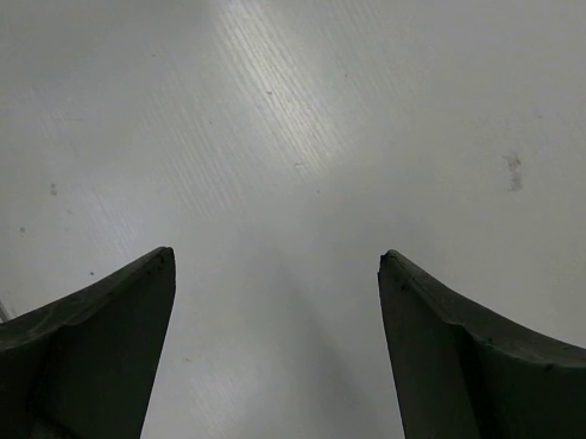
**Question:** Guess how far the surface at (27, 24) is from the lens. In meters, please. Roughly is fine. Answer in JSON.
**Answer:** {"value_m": 0.34}

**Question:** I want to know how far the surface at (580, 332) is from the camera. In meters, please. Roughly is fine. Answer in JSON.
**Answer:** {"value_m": 0.33}

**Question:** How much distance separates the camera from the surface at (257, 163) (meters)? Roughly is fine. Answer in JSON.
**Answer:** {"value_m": 0.34}

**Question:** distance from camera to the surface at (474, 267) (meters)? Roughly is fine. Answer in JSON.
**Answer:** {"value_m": 0.33}

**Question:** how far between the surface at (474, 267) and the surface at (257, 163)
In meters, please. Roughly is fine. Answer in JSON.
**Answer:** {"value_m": 0.17}

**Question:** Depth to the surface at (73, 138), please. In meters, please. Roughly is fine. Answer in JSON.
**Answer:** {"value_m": 0.35}

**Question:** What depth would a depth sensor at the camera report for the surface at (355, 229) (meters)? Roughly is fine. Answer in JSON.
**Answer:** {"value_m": 0.34}

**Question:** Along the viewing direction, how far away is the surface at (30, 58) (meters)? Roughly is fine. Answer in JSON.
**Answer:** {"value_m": 0.34}

